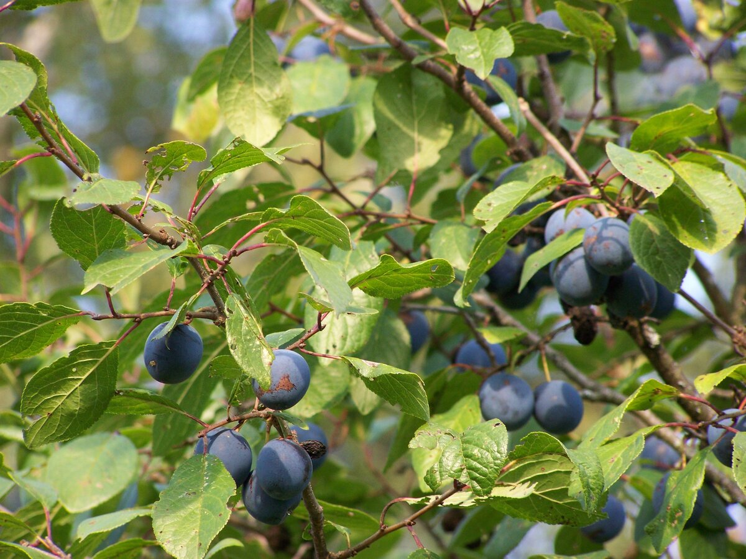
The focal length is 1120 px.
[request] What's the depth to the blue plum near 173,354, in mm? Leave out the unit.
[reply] 411
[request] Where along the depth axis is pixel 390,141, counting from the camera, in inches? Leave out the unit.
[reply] 23.0
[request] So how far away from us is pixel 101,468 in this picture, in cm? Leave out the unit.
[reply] 55.8
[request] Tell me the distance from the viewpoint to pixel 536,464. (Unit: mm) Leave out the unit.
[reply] 434
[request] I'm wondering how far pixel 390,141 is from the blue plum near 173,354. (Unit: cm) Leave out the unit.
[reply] 21.5
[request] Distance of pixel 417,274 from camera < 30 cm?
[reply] No.
